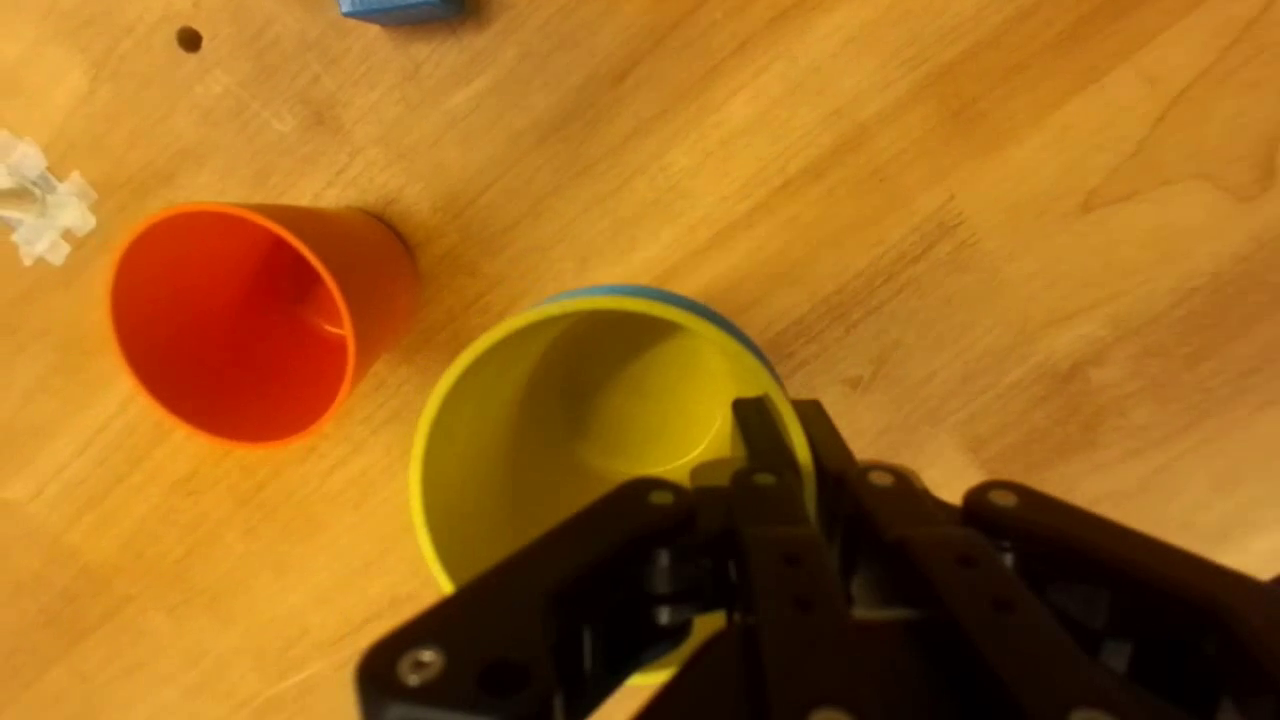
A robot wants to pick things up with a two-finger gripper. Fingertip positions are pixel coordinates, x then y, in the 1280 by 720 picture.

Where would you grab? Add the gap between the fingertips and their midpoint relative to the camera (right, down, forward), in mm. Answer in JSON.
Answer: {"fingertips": [[204, 183], [348, 421]], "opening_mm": 90, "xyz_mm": [-123, -19, 249]}

